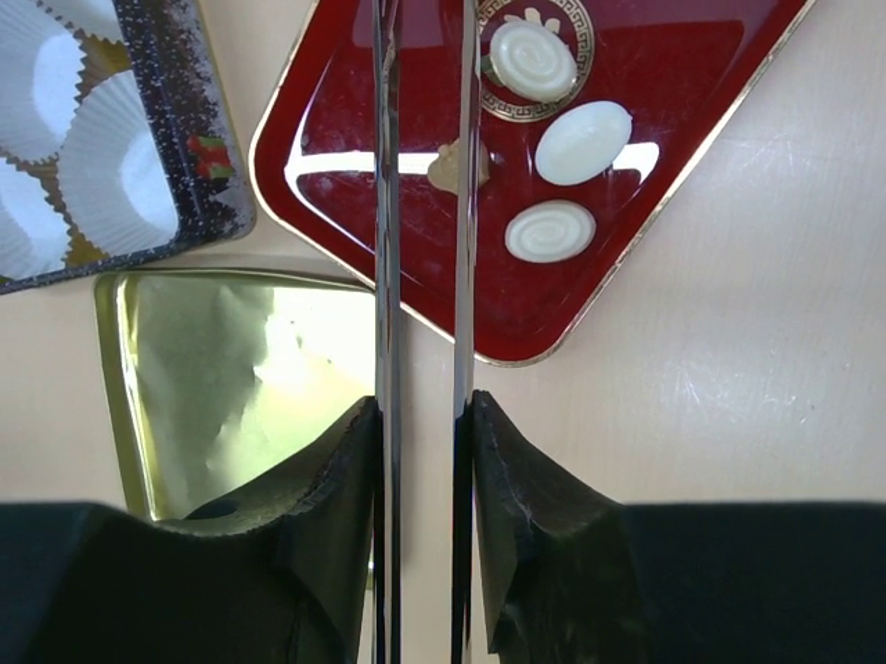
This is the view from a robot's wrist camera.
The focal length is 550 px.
### If the camera turned toward the red tray at (665, 83) and badly overshot, from which edge of the view would the red tray at (665, 83) leave, left or right?
Left.

### Relative to the red tray at (665, 83), is the camera's pointing error a leftward one?
Yes.

